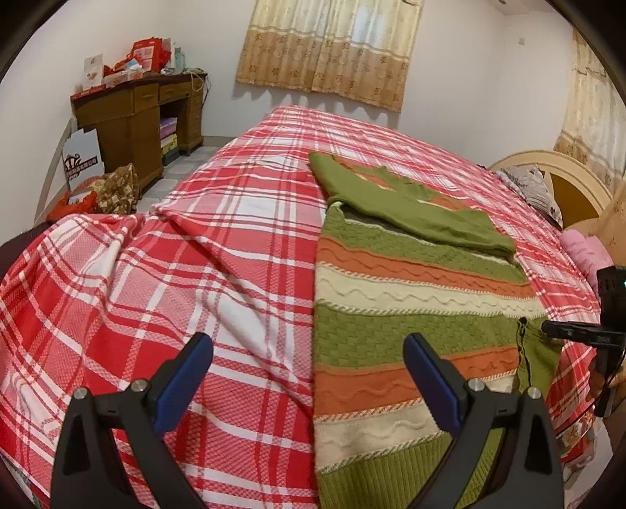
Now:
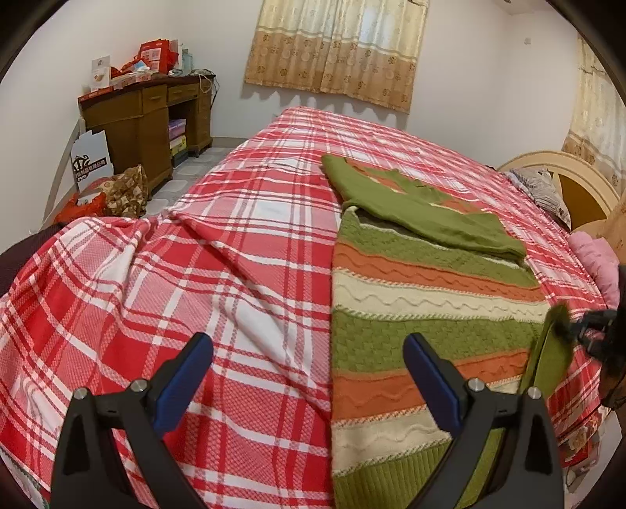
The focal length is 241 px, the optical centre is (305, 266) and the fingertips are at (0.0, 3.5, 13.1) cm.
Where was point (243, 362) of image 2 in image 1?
[225, 356]
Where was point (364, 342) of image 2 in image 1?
[347, 337]
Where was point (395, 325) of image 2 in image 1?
[380, 320]
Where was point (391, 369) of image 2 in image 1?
[375, 364]
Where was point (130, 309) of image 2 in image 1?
[115, 303]
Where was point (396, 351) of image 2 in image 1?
[381, 346]
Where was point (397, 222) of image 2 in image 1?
[384, 219]
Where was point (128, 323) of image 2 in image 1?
[112, 317]
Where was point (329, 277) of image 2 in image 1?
[312, 271]
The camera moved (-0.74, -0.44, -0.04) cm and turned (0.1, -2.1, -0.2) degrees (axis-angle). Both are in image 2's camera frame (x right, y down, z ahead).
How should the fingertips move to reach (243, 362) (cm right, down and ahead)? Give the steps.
Same point in image 1: (225, 356)
Lens distortion: small
Without the rotation = (225, 356) rotated by (-0.1, 2.1, 0.2) degrees = (234, 355)
Disparity in x = 234 − 243 = -9 px, too small to triangulate
Estimated depth ≈ 16.3 cm
Right of the camera ≈ -4.6 cm
Down from the camera ≈ 7.0 cm
From the fingertips = (right, down, depth) − fingertips = (-4.6, 7.0, 16.3) − (0.0, 3.5, 13.1) = (-4.6, 3.5, 3.2) cm
If I closed now, would that point be between the fingertips? no
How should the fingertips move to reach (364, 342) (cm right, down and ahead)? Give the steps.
Same point in image 1: (347, 337)
Lens distortion: small
Without the rotation = (347, 337) rotated by (-0.1, 2.1, 0.2) degrees = (356, 338)
Disparity in x = 356 − 364 = -8 px, too small to triangulate
Estimated depth ≈ 18.2 cm
Right of the camera ≈ 4.7 cm
Down from the camera ≈ 6.0 cm
From the fingertips = (right, down, depth) − fingertips = (4.7, 6.0, 18.2) − (0.0, 3.5, 13.1) = (4.7, 2.5, 5.1) cm
If I closed now, would that point be between the fingertips? no
